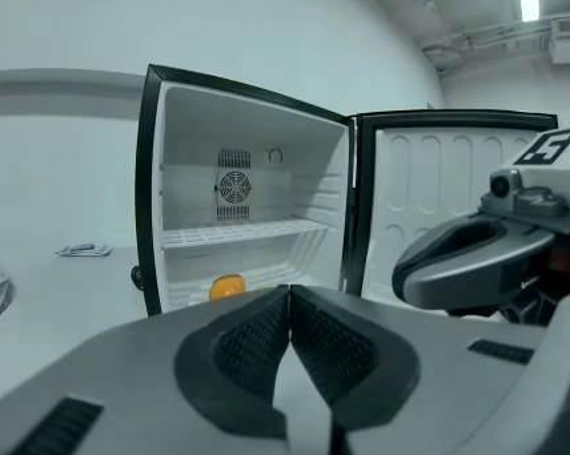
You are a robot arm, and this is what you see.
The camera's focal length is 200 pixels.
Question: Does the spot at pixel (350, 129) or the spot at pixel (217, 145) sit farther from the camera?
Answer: The spot at pixel (217, 145)

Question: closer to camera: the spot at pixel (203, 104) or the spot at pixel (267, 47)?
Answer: The spot at pixel (203, 104)

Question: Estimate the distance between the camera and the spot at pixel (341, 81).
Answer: 1159 millimeters

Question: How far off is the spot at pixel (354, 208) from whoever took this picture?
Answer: 421 millimeters

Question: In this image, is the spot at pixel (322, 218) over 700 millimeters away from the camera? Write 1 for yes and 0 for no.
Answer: 0

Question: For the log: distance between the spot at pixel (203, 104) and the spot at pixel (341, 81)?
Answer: 1340 millimeters

